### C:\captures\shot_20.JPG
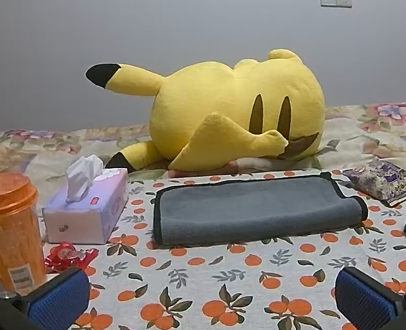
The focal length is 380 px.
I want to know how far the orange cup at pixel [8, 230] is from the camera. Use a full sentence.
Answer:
Along the camera's viewing axis, the orange cup at pixel [8, 230] is 35.9 centimeters out.
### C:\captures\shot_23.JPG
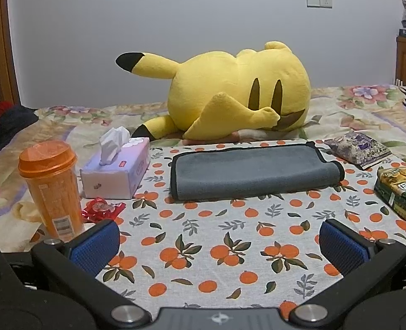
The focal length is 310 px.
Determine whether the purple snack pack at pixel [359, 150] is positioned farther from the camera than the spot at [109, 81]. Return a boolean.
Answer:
false
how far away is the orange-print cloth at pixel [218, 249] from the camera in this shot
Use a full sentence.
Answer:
The orange-print cloth at pixel [218, 249] lies at roughly 39.9 centimeters from the camera.
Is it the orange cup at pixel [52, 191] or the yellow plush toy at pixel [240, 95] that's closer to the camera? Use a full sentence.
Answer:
Of the two, the orange cup at pixel [52, 191] and the yellow plush toy at pixel [240, 95], the one nearest the camera is the orange cup.
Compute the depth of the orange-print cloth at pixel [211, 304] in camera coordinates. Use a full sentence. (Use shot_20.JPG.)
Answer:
The camera depth at the orange-print cloth at pixel [211, 304] is 39.2 centimeters.
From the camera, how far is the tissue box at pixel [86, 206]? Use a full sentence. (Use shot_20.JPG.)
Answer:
The camera sees the tissue box at pixel [86, 206] at a depth of 50.6 centimeters.
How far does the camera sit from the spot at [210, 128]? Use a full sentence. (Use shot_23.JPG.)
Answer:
The camera depth at the spot at [210, 128] is 75.2 centimeters.
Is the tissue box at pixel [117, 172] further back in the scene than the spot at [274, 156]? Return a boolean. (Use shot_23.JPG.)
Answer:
false
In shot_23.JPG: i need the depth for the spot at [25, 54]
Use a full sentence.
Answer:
The photo places the spot at [25, 54] at a depth of 173.2 centimeters.
